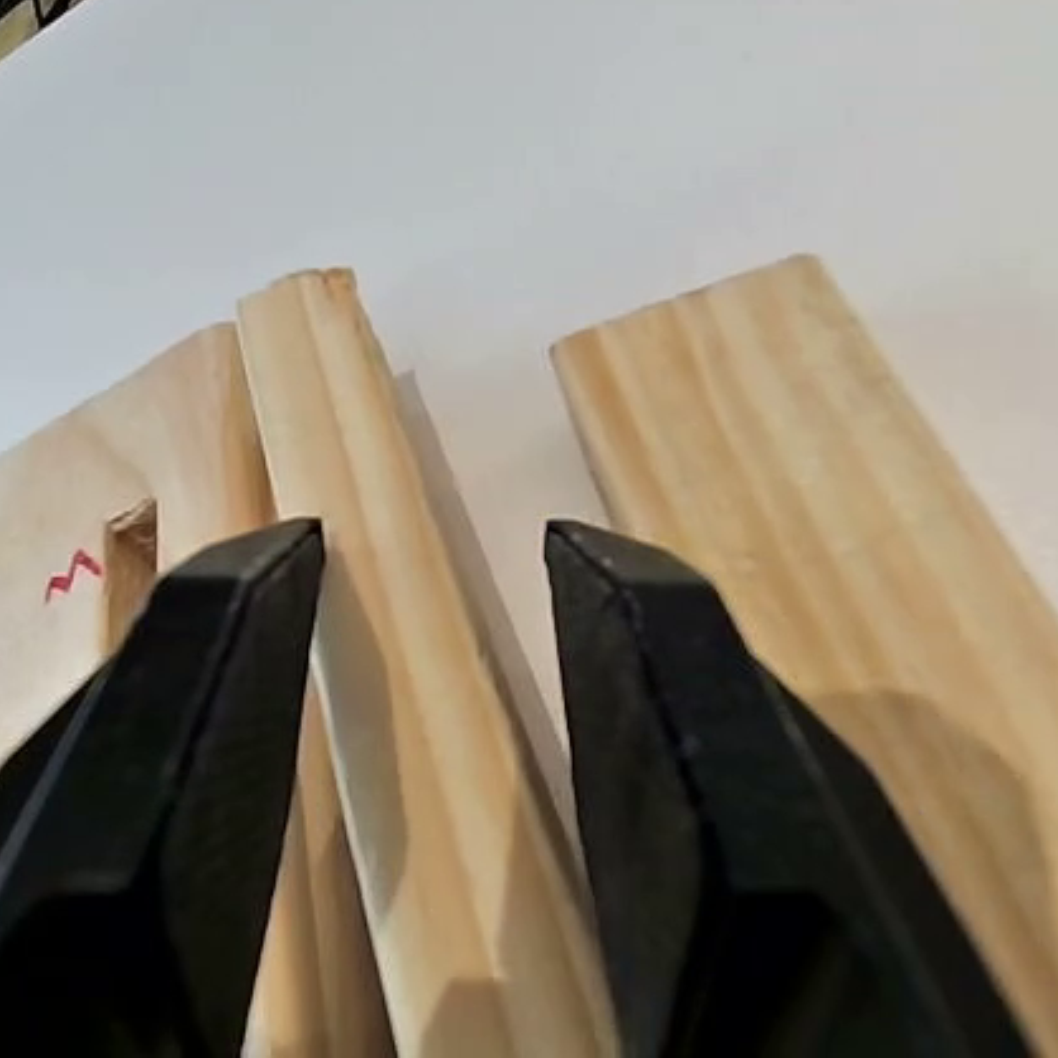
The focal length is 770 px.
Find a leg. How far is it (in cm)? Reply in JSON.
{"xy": [360, 413], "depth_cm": 12.0}
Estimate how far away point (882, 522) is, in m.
0.084
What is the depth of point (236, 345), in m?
0.141
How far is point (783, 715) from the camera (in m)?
0.067
